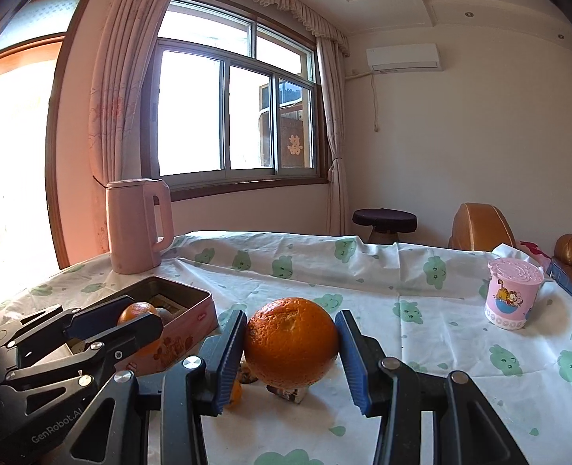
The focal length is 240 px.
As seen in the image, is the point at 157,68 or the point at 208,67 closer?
the point at 157,68

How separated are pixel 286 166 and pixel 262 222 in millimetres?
630

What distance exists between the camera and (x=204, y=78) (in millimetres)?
1370

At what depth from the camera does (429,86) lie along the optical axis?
1809 mm

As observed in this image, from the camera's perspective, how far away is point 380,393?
0.203ft

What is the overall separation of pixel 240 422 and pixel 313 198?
2212mm

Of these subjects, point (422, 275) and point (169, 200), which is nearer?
point (422, 275)

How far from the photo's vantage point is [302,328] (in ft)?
0.319

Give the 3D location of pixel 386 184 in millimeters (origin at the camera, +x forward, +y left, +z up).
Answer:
(2359, -1044, 516)

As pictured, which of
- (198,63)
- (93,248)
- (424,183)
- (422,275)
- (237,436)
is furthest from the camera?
(424,183)

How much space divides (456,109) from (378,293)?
7.886 ft

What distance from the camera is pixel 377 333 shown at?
0.272m

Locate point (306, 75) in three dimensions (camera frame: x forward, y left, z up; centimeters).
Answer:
(221.8, -21.2, 170.1)

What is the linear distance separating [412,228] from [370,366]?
2.110 m

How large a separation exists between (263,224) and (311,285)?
1456 mm

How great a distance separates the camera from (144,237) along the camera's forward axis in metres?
0.496

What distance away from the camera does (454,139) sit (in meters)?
1.797

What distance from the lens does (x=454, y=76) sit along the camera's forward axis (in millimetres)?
1602

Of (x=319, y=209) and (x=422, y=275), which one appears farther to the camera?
(x=319, y=209)

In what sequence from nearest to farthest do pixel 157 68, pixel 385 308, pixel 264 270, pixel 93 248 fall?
1. pixel 385 308
2. pixel 264 270
3. pixel 93 248
4. pixel 157 68

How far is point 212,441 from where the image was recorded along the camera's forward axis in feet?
0.442

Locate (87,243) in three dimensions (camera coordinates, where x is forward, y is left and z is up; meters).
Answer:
(0.900, 0.978, -0.029)

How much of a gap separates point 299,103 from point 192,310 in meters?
2.395
